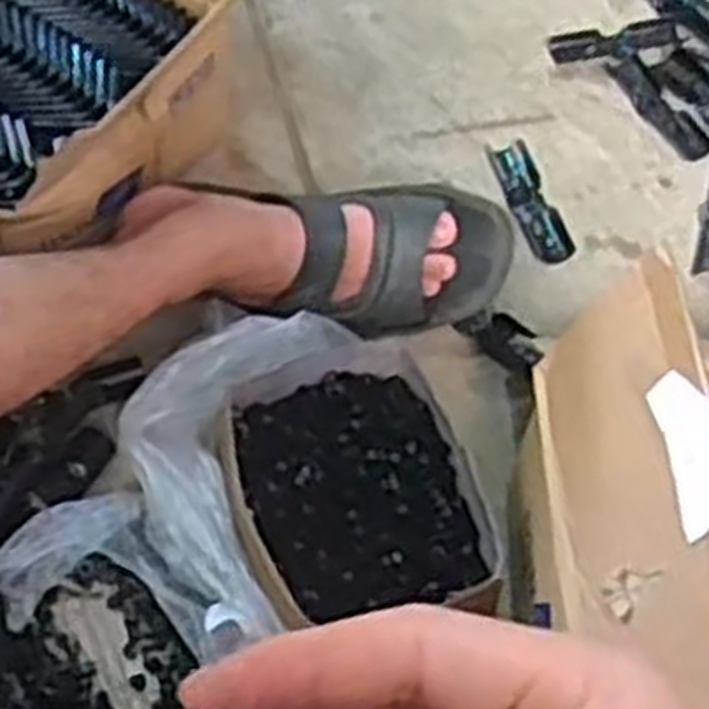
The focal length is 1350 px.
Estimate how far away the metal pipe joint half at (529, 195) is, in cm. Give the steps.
Edges: (503, 147), (560, 263)
Physical size ≈ 10.8 cm
Size in the image = √((560 - 503)² + (263 - 147)²) = 129 px
Distance from the camera = focal length · physical size / size in the image = 1350 · 10.8 / 129 = 113.0 cm
